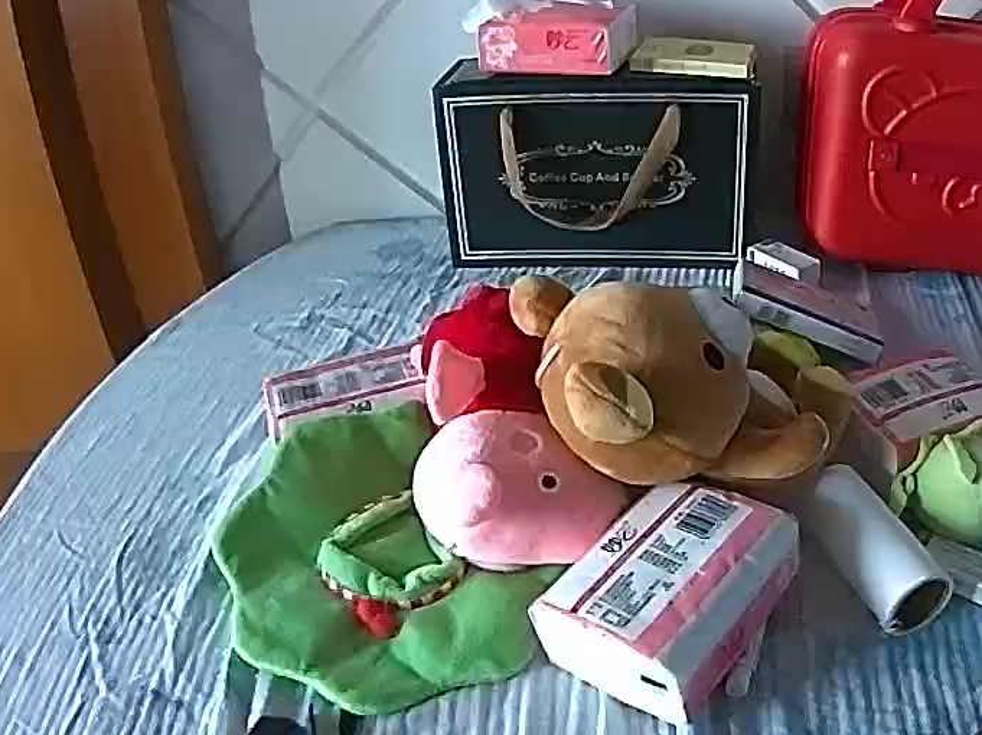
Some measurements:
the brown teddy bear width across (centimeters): 10.0
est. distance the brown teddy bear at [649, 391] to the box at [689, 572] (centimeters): 9.1
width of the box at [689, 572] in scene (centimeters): 12.4
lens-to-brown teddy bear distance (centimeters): 42.5
